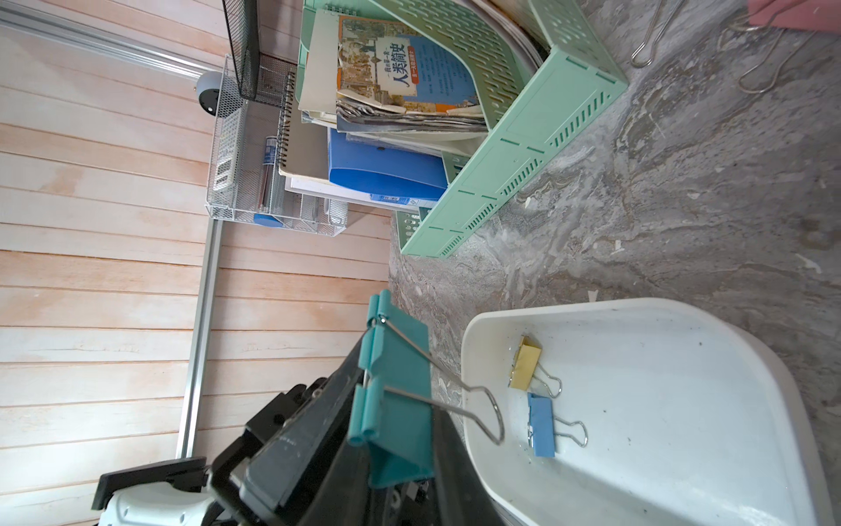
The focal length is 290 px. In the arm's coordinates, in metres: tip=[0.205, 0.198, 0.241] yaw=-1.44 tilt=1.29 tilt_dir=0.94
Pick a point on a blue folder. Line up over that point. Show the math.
Blue folder: at (369, 168)
Spot straight below the gripper: (759, 393)
Gap right in the picture ≈ -0.204 m
Gap up in the picture ≈ 0.209 m
Picture right, in the arm's axes = (cos(yaw), sin(yaw)) = (cos(-1.44), sin(-1.44)) = (0.130, -0.991)
Picture up, in the arm's axes = (-sin(yaw), cos(yaw)) = (0.991, 0.130)
Move = gap right · picture right + gap up · picture up = -0.204 · (0.130, -0.991) + 0.209 · (0.991, 0.130) = (0.181, 0.229) m
Target = tip + move = (0.205, 0.198) + (0.181, 0.229) = (0.386, 0.427) m
Distance to move = √(0.181² + 0.229²) = 0.292 m
Already lined up (within 0.02 m)? 0.292 ≥ 0.02, so no
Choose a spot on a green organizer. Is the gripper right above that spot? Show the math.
Green organizer: at (538, 110)
Spot straight below the gripper: (759, 393)
Gap right in the picture ≈ -0.071 m
Gap up in the picture ≈ 0.222 m
Picture right, in the arm's axes = (cos(yaw), sin(yaw)) = (cos(-1.44), sin(-1.44)) = (0.130, -0.991)
Picture up, in the arm's axes = (-sin(yaw), cos(yaw)) = (0.991, 0.130)
Move = gap right · picture right + gap up · picture up = -0.071 · (0.130, -0.991) + 0.222 · (0.991, 0.130) = (0.211, 0.099) m
Target = tip + move = (0.205, 0.198) + (0.211, 0.099) = (0.416, 0.297) m
Distance to move = √(0.211² + 0.099²) = 0.233 m
Lined up (within 0.02 m)? 0.233 ≥ 0.02, so no
